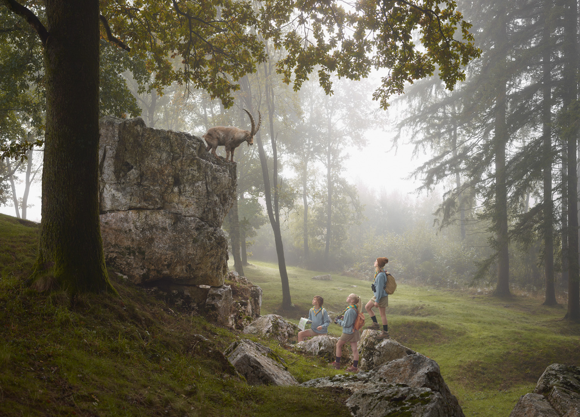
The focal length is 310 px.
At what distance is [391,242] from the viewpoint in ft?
99.8

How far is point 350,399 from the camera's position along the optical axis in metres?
4.08

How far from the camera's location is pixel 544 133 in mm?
15648

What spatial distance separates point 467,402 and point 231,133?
30.9 feet

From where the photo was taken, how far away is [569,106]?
12633mm

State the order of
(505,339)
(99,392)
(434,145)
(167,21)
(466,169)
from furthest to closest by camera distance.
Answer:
1. (434,145)
2. (466,169)
3. (505,339)
4. (167,21)
5. (99,392)

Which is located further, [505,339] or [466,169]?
[466,169]

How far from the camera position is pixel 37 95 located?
34.5 feet

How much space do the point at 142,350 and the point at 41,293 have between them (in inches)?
63.5

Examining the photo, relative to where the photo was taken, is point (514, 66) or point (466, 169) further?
point (466, 169)

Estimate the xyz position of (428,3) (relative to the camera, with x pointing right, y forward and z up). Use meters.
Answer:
(2.95, 6.71, 4.37)

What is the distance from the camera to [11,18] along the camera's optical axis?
8.15 meters

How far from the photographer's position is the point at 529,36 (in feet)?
56.7

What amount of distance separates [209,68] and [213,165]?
2996 mm

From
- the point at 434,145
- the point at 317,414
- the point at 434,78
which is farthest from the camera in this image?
the point at 434,145

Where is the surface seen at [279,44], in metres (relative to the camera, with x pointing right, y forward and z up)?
(-0.28, 8.65, 4.52)

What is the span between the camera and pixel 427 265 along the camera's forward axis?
25656 millimetres

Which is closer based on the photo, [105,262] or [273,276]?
[105,262]

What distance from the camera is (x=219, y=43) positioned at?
29.5ft

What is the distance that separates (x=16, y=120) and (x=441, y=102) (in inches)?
1021

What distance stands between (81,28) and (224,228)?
1632 centimetres

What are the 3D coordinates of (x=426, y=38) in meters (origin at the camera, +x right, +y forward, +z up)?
(3.15, 7.25, 3.91)

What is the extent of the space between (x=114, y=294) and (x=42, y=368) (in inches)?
86.1
